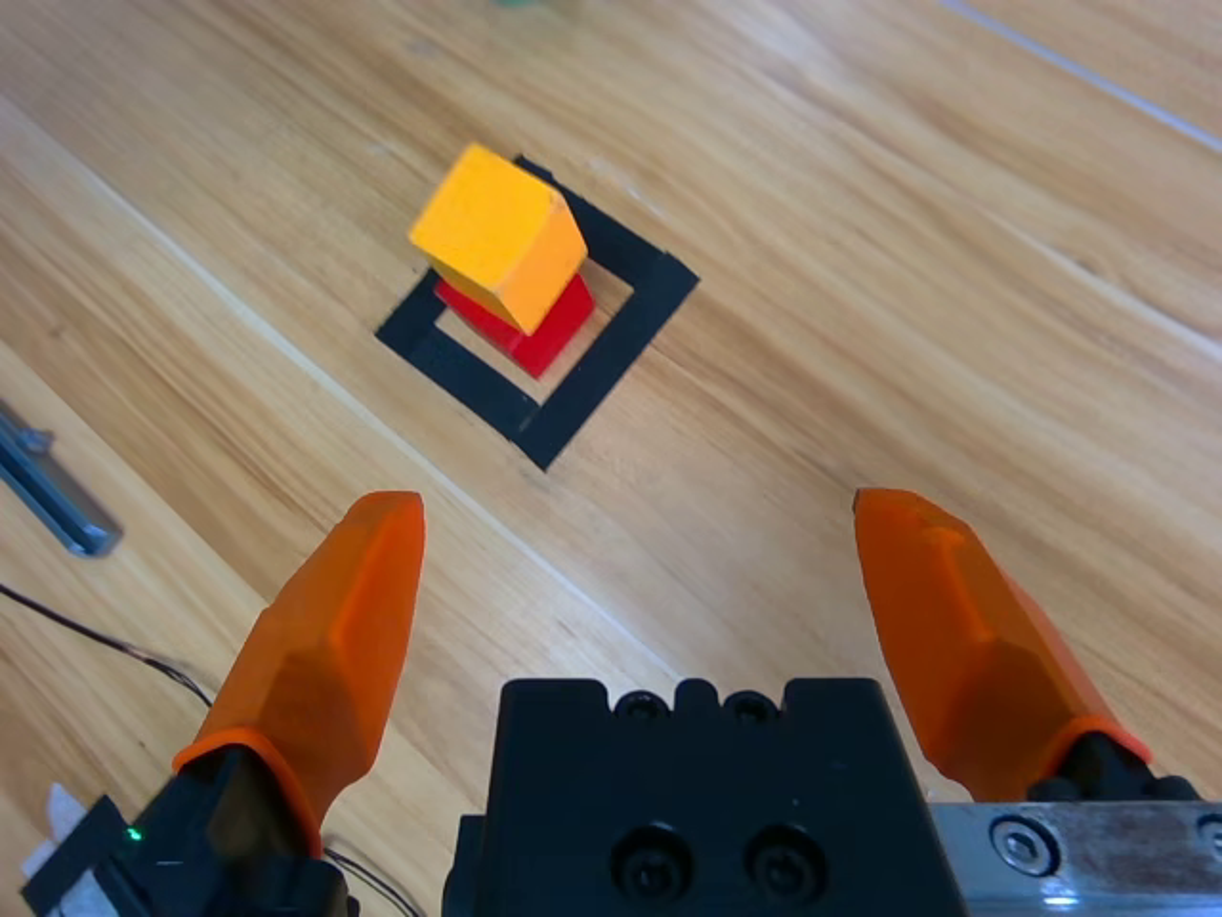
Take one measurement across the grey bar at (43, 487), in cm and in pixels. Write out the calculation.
Actual size ~ 2.3 cm
Edges: (27, 503), (64, 468)
Size in pixels = sqrt((64 - 27)**2 + (503 - 468)**2) = 51 px
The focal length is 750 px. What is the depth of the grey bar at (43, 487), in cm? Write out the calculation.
Distance = focal length * actual size / size in pixels = 750 * 2.3 / 51 = 33.8 cm
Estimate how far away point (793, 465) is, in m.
0.292
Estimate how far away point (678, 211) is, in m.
0.315
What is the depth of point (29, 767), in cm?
32.9
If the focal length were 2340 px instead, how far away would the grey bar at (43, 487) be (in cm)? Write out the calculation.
Distance = focal length * actual size / size in pixels = 2340 * 2.3 / 51 = 105.5 cm
